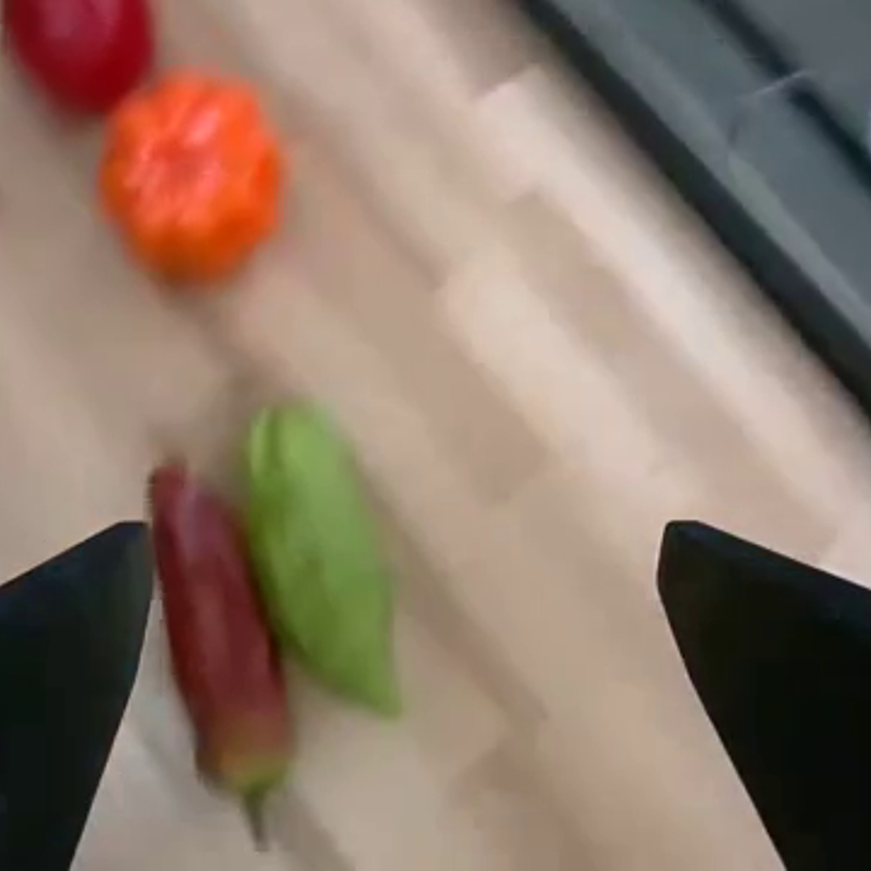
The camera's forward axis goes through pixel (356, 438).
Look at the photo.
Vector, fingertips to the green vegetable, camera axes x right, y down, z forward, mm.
(-21, 33, 178)
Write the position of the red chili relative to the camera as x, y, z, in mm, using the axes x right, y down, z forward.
(-49, 76, 288)
